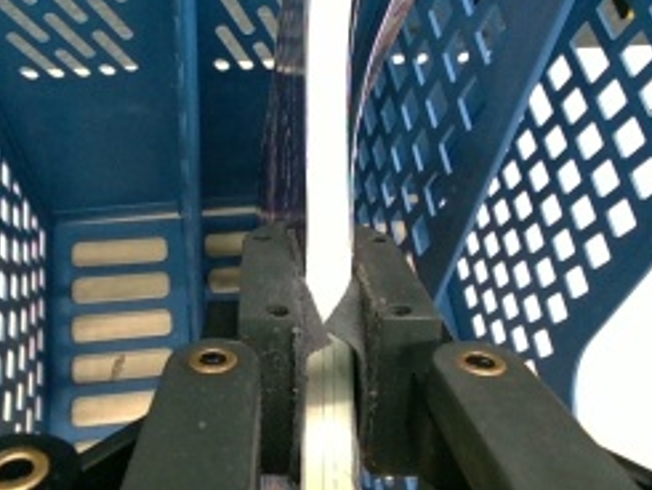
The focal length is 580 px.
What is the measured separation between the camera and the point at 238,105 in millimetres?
284

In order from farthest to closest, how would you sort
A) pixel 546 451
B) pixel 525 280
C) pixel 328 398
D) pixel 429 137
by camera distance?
pixel 525 280
pixel 429 137
pixel 328 398
pixel 546 451

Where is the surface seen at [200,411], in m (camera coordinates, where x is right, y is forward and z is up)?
(-0.014, 0.064, -0.019)

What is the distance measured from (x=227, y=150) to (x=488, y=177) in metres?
0.185

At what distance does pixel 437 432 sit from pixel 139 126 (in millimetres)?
249

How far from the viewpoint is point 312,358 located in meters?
0.088

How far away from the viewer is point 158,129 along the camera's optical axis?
28.8 centimetres

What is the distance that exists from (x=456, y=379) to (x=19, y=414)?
9.51 inches

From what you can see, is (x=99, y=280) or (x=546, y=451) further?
(x=99, y=280)

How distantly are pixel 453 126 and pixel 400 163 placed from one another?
0.044 metres

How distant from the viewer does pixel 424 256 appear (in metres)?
0.213

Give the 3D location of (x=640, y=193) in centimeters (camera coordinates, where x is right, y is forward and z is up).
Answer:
(11.8, 23.2, 2.0)

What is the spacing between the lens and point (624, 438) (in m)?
0.365

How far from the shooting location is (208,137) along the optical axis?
11.99 inches

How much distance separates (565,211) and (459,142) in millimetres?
109

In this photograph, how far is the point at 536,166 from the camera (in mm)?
296

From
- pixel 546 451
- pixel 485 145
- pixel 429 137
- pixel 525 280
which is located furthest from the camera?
pixel 525 280

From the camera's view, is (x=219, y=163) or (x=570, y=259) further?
(x=219, y=163)

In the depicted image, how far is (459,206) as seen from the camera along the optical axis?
186mm

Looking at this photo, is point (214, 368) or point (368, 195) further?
point (368, 195)

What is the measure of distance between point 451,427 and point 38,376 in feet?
0.914

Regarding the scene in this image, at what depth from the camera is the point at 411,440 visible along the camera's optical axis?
3.29 inches

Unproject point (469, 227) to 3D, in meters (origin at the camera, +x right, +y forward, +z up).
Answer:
(0.044, 0.185, 0.005)
